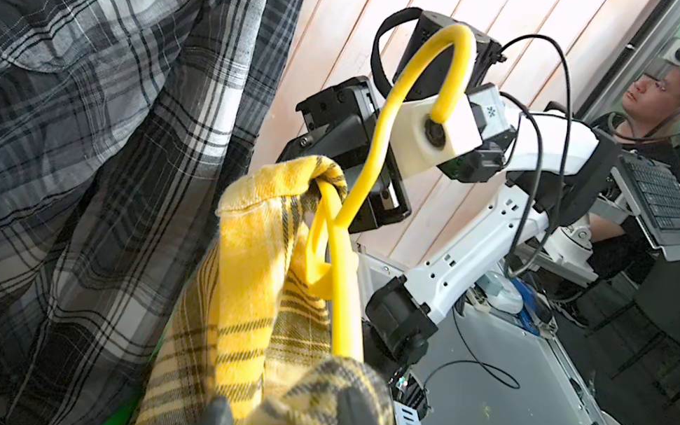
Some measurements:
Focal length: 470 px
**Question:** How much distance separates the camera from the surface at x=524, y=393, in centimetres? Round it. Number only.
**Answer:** 90

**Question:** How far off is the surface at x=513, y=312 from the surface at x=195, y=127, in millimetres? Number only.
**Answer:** 945

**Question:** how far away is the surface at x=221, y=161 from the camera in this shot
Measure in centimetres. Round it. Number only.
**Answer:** 31

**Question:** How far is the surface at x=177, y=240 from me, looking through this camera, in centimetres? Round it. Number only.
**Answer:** 33

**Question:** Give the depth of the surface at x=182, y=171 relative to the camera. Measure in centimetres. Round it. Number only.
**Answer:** 30

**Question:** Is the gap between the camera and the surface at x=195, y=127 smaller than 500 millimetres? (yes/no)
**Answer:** Yes

